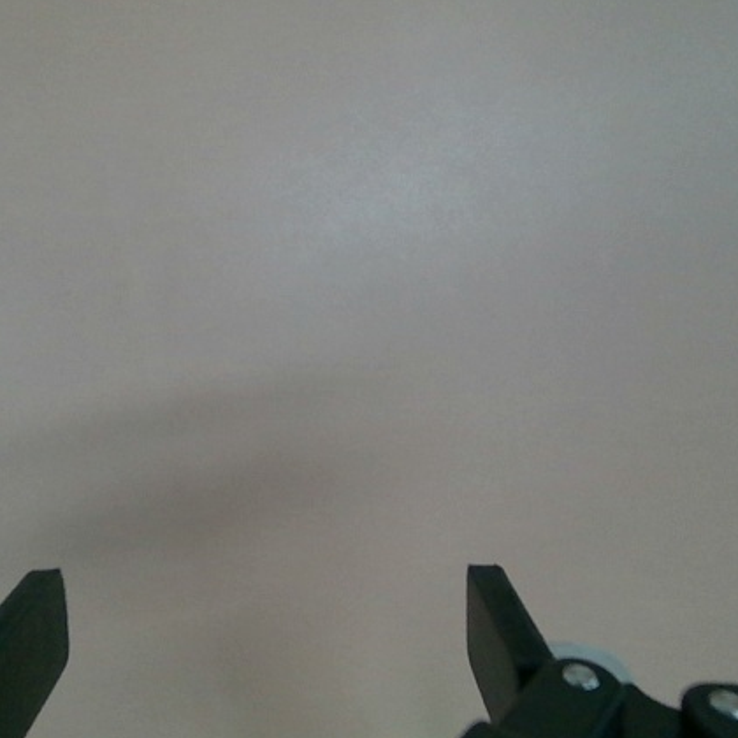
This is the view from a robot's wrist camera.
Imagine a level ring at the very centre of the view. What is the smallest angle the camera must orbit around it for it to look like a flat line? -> 81 degrees
